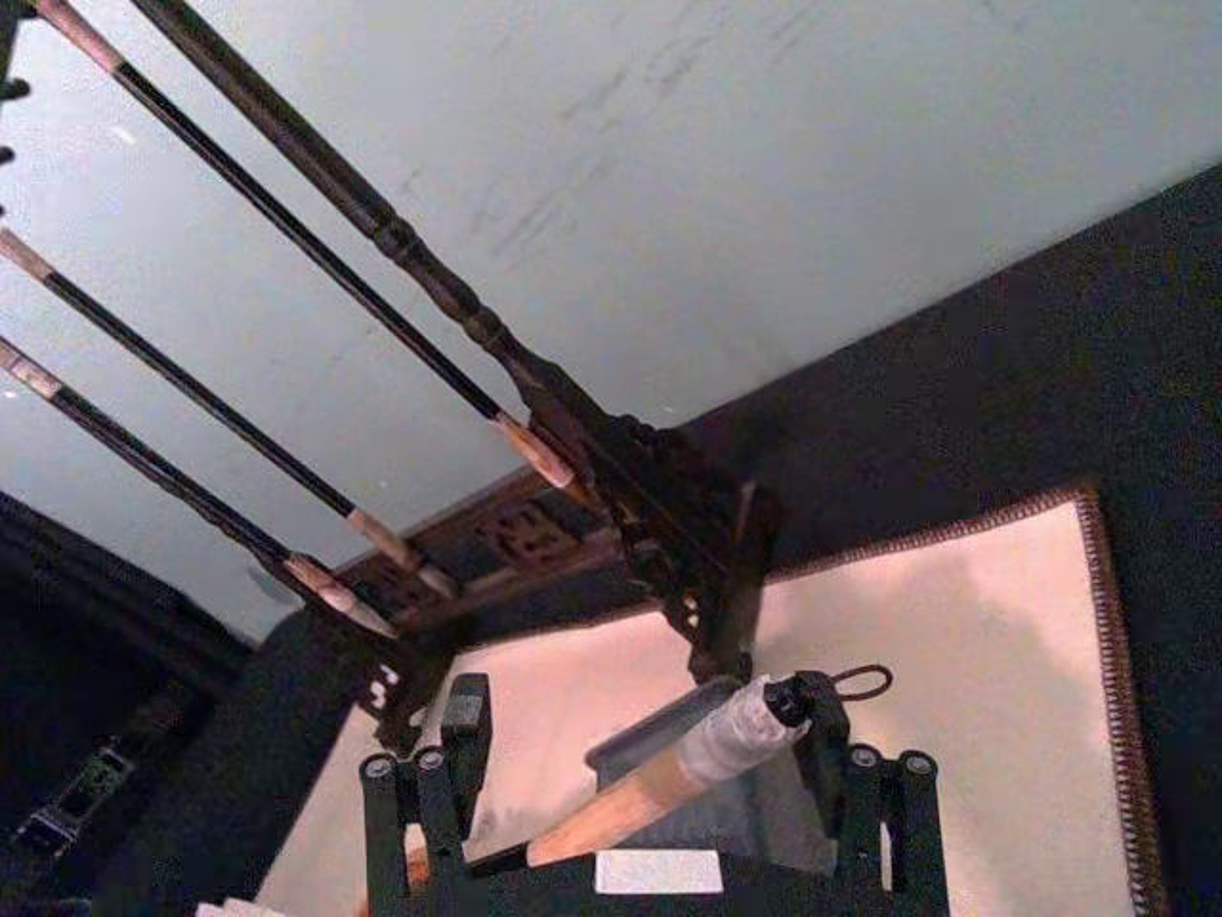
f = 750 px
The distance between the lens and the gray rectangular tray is 201 mm.
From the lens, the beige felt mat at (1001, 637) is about 228 mm away.
